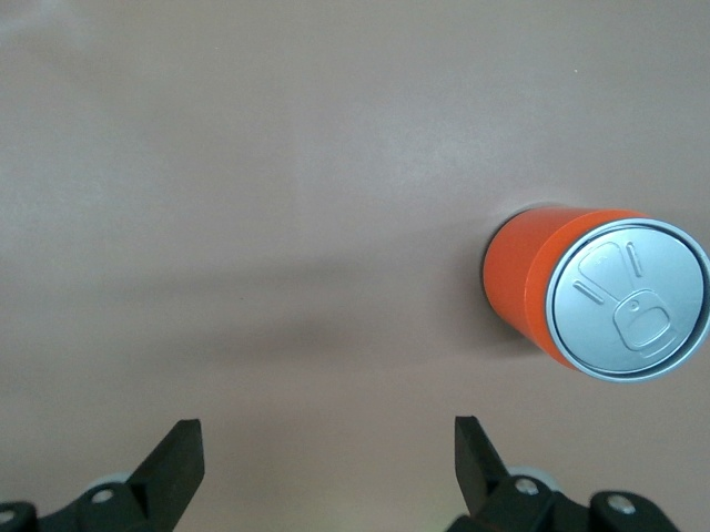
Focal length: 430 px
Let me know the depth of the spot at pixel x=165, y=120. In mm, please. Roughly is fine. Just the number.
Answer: 594
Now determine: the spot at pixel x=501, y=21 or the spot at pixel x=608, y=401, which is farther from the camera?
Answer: spot at pixel x=608, y=401
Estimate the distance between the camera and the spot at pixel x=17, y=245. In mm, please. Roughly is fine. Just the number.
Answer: 630
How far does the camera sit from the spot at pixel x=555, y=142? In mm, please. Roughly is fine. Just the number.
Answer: 584
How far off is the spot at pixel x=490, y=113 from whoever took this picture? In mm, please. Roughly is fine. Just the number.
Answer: 580
